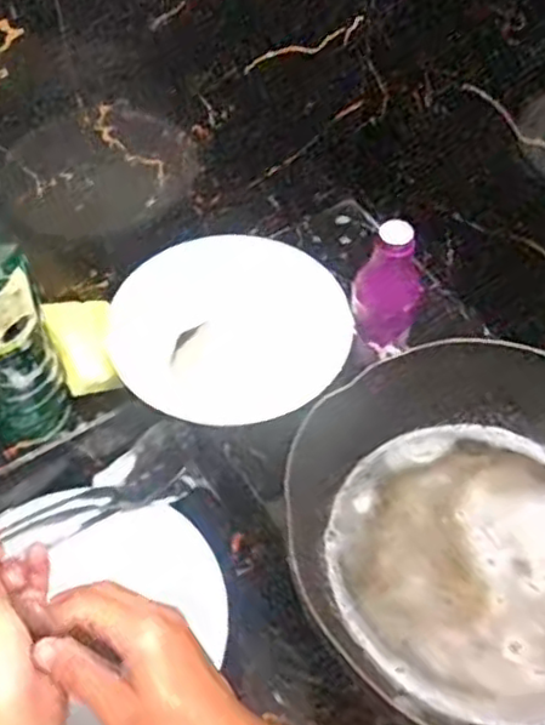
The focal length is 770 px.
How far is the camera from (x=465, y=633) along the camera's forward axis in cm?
54.8

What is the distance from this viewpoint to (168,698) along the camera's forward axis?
15.88 inches

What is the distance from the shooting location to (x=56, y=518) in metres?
0.676

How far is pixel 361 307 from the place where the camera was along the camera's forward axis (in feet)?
2.075

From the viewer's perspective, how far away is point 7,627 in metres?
0.426

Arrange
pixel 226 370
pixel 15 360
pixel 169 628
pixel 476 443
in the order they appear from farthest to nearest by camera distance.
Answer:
pixel 226 370, pixel 476 443, pixel 15 360, pixel 169 628

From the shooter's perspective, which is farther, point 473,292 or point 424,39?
point 473,292

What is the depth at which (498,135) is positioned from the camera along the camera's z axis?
0.614 meters

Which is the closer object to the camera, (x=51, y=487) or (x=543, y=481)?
(x=543, y=481)

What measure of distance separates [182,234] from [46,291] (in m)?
0.142

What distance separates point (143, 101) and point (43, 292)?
7.54 inches

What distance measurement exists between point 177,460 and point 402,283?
0.251 metres

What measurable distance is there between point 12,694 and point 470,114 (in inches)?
20.86

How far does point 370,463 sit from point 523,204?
24.2 centimetres

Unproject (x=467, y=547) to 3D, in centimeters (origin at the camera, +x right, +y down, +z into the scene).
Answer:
(14.3, 13.5, 58.5)

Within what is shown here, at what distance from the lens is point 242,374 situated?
70.8cm

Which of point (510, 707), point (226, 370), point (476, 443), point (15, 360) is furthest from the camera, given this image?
point (226, 370)

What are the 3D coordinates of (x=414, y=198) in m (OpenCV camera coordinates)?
(0.133, -0.156, 0.728)

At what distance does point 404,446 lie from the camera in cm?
64.7

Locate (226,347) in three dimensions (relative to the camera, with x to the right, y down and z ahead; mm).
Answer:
(-43, -15, 709)

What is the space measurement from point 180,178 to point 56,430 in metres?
0.248

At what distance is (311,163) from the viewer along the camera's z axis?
0.754 m
